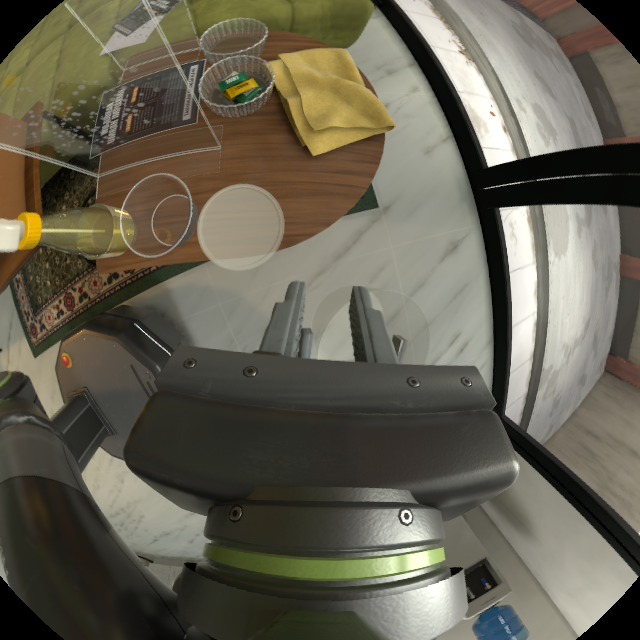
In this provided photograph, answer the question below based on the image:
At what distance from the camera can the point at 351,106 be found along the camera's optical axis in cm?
25.5

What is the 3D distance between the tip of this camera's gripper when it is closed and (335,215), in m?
0.195

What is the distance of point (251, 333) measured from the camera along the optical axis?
31.29 inches

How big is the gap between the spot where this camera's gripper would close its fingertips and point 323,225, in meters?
0.187

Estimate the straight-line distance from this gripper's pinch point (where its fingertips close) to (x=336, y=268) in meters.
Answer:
0.643

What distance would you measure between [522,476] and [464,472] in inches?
66.15

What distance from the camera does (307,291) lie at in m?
0.790

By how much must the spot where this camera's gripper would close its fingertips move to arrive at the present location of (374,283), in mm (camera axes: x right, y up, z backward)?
(181, 109, -659)

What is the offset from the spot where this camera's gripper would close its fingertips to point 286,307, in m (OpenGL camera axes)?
(-0.023, -0.009, 0.036)

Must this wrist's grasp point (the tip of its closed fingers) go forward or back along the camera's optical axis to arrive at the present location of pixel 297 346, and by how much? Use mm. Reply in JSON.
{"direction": "back", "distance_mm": 41}

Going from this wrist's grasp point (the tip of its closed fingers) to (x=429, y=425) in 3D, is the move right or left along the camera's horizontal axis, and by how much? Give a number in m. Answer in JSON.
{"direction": "right", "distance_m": 0.024}

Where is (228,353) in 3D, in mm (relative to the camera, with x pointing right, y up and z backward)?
(-30, -11, -77)

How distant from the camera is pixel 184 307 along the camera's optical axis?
0.730m

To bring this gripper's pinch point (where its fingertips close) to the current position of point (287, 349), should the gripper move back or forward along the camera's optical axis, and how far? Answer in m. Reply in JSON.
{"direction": "back", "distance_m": 0.062}

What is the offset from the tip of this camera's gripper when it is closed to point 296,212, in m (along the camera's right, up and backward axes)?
(-0.036, 0.126, -0.139)

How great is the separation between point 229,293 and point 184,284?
15.7 centimetres

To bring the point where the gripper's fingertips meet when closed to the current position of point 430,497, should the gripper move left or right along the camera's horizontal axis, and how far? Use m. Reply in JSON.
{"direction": "right", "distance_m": 0.020}

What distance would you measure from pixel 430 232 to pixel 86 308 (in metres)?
1.336

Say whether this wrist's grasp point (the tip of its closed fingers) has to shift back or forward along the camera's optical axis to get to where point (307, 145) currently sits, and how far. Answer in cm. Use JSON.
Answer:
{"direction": "forward", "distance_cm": 10.6}

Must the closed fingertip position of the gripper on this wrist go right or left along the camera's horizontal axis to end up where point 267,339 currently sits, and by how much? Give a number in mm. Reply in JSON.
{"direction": "left", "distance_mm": 28}
